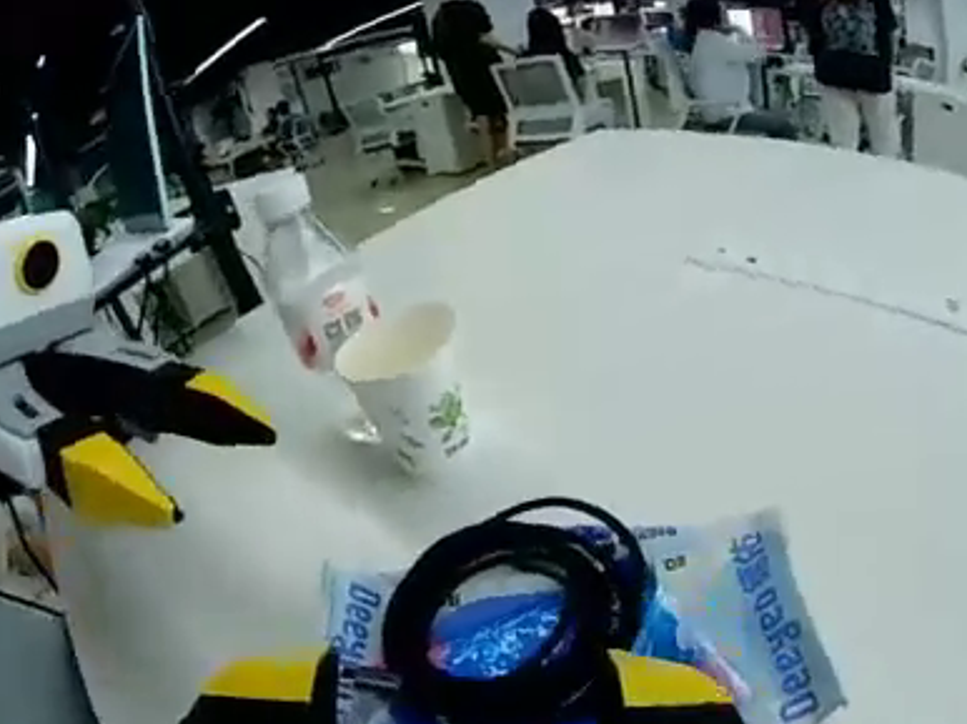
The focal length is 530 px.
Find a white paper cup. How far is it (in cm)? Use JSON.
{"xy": [394, 379], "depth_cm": 25.6}
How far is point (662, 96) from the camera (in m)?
2.90
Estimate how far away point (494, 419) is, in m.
0.34
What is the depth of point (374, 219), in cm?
329.7
